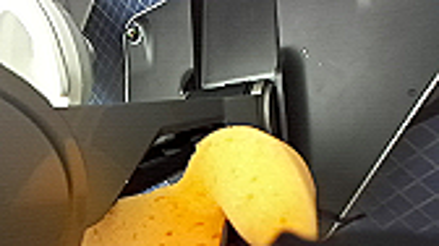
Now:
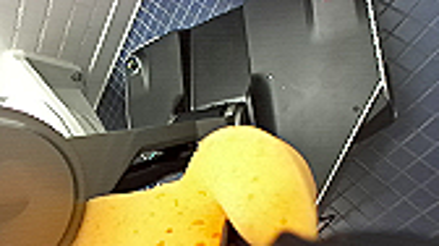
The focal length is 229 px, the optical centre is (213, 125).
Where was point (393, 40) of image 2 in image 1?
[435, 17]
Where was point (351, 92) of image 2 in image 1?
[407, 72]
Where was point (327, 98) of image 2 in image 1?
[376, 78]
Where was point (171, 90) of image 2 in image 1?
[179, 64]
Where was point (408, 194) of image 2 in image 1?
[431, 188]
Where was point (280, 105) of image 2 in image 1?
[315, 86]
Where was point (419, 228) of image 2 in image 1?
out of view
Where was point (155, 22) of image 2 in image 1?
out of view
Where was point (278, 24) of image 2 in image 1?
out of view
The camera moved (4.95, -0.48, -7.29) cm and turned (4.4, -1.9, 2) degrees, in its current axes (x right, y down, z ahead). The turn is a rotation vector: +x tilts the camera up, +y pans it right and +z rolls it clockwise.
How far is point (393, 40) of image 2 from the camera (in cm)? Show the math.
Same point in image 1: (435, 17)
Lens distortion: small
Without the rotation = (435, 17) rotated by (-4.4, 1.9, -2) degrees = (439, 27)
Disparity in x = 439 - 393 = 46 px
Pixels from centre = 439 - 213 = 226 px
Depth = (focal length × move right - pixels from centre × move ahead) / disparity = (229 × 4.95 - 226 × (-7.29)) / 46 = (1133.55 - (-1647.54)) / 46 = 2781.09 / 46 = 60.5 cm
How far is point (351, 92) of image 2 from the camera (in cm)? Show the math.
Same point in image 1: (407, 72)
Lens distortion: small
Without the rotation = (407, 72) rotated by (-4.4, 1.9, -2) degrees = (415, 82)
Disparity in x = 415 - 351 = 64 px
Pixels from centre = 415 - 213 = 202 px
Depth = (focal length × move right - pixels from centre × move ahead) / disparity = (229 × 4.95 - 202 × (-7.29)) / 64 = (1133.55 - (-1472.58)) / 64 = 2606.13 / 64 = 40.7 cm
